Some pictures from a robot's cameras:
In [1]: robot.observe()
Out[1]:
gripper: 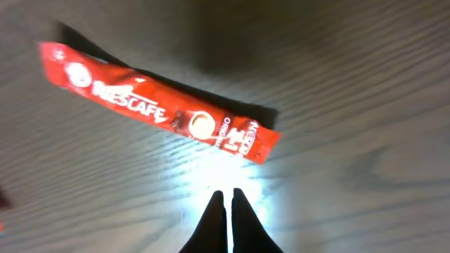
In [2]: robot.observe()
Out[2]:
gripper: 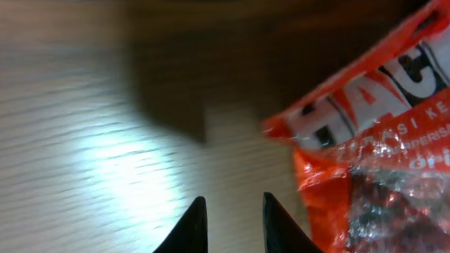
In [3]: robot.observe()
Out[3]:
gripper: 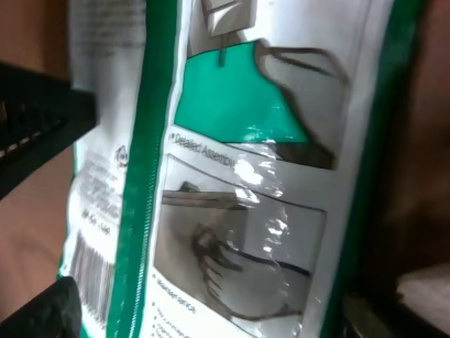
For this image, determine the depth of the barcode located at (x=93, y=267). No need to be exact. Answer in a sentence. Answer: The photo places the barcode located at (x=93, y=267) at a depth of 0.15 m.
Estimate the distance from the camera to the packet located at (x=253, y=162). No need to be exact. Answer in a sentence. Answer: The depth of the packet located at (x=253, y=162) is 0.10 m.
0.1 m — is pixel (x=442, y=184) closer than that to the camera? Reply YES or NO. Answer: YES.
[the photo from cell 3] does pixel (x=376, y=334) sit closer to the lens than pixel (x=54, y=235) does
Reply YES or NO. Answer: YES.
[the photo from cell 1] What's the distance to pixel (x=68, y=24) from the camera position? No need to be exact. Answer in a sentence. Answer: The distance between the lens and pixel (x=68, y=24) is 0.14 m.
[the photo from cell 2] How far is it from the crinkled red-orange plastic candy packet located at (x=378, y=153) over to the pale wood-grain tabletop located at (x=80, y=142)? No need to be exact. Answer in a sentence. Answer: The distance of the crinkled red-orange plastic candy packet located at (x=378, y=153) from the pale wood-grain tabletop located at (x=80, y=142) is about 0.13 m.
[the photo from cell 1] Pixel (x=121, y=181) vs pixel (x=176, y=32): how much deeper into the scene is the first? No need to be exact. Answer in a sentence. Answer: How much farther pixel (x=121, y=181) is than pixel (x=176, y=32) from the camera: 0.03 m.
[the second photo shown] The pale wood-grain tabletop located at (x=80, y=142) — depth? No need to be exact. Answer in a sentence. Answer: The pale wood-grain tabletop located at (x=80, y=142) has a depth from the camera of 0.10 m.
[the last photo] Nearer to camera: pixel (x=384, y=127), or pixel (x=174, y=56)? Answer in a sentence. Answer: From the camera's viewpoint, the closer of pixel (x=384, y=127) and pixel (x=174, y=56) is pixel (x=384, y=127).
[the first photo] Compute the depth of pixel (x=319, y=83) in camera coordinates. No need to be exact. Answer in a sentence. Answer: The camera sees pixel (x=319, y=83) at a depth of 0.15 m.
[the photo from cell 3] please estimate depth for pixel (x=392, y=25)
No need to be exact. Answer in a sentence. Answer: Seen from the camera, pixel (x=392, y=25) lies at a depth of 0.08 m.
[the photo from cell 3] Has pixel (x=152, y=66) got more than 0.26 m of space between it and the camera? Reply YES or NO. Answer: NO.
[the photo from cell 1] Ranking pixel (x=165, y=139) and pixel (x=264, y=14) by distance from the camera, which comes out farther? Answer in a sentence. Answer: Of pixel (x=165, y=139) and pixel (x=264, y=14), the one with the larger depth is pixel (x=165, y=139).
